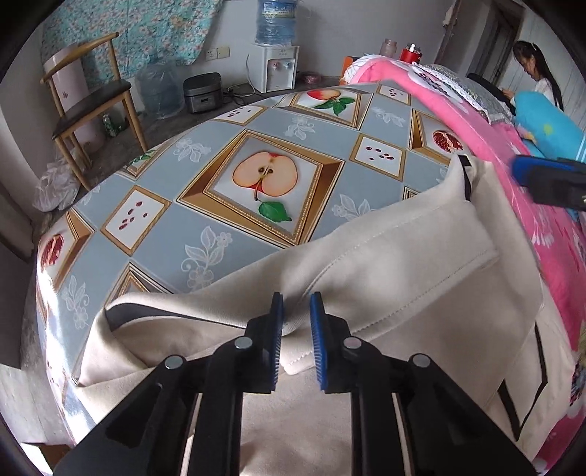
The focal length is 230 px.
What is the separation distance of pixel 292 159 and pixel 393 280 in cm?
17.0

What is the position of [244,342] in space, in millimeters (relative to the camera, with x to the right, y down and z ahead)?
(-18, 36, 77)

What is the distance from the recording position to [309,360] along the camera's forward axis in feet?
0.378

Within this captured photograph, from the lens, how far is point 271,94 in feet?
4.222

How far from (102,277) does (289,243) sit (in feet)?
0.586

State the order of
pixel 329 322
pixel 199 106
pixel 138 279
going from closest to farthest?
pixel 329 322 < pixel 138 279 < pixel 199 106

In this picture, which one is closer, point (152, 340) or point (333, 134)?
point (152, 340)

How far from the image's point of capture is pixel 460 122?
0.308 m

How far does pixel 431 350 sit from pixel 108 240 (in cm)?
30.2

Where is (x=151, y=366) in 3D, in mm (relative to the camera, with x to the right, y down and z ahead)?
(-99, 84, 118)

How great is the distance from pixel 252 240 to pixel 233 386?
0.135 m

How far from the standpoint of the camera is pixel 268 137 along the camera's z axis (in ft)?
0.826

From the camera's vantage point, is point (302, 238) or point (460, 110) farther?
point (460, 110)

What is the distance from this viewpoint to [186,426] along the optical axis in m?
0.050

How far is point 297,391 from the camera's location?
116 mm

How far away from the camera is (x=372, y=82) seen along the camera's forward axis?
0.348 m

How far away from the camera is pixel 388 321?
12.2 cm
